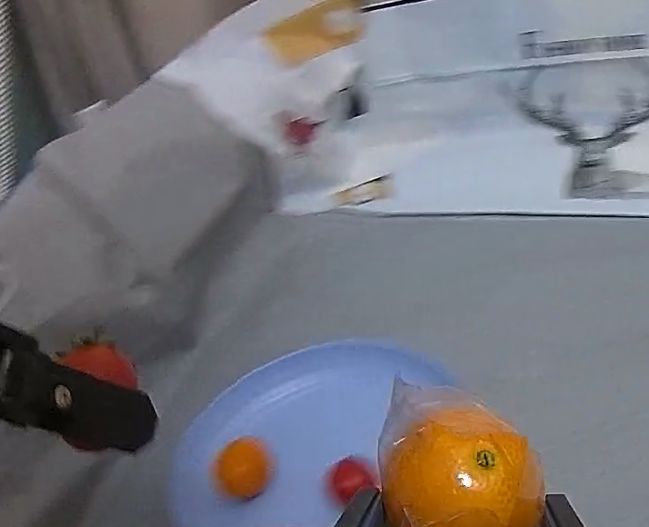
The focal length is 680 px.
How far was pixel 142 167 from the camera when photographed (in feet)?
1.805

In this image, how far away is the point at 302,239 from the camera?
0.666m

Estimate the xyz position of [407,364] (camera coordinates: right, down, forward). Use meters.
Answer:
(0.054, 0.067, 0.443)

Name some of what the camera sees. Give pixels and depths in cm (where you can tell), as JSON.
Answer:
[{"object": "plate", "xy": [298, 393], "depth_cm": 46.6}, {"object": "film-wrapped orange", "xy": [464, 495]}]

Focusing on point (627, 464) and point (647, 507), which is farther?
point (627, 464)

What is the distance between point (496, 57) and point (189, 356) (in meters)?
0.425

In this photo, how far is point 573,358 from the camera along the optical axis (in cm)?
43.0

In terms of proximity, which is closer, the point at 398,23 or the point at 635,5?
the point at 635,5

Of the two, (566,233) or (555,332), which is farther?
(566,233)

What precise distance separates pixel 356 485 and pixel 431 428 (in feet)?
0.836

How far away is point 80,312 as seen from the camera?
1.546 feet

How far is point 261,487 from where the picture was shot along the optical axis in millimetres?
401

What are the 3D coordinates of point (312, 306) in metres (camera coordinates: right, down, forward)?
(-0.010, 0.036, 0.572)

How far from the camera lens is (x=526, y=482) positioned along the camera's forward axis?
12.1 cm

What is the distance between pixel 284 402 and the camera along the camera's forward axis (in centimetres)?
46.3

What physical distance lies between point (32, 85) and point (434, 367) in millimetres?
823

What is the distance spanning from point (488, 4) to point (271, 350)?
40.9cm

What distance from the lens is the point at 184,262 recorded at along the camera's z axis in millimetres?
554
